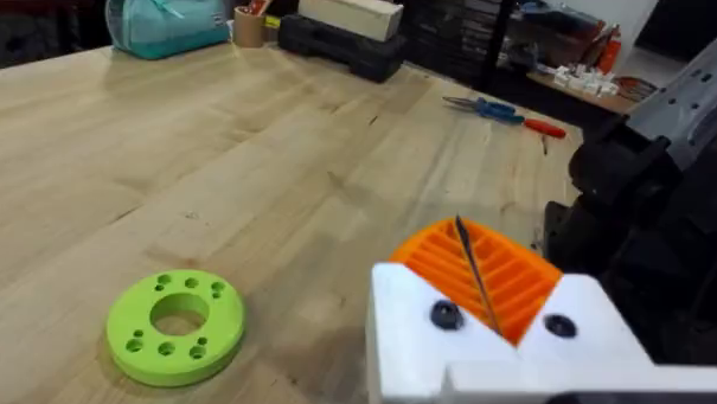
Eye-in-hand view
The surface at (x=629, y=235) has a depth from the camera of 17.5 inches.
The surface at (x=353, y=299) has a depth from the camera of 14.8 inches.
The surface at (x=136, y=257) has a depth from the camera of 14.0 inches.
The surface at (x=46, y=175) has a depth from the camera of 16.2 inches.
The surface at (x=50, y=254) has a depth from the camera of 13.4 inches.
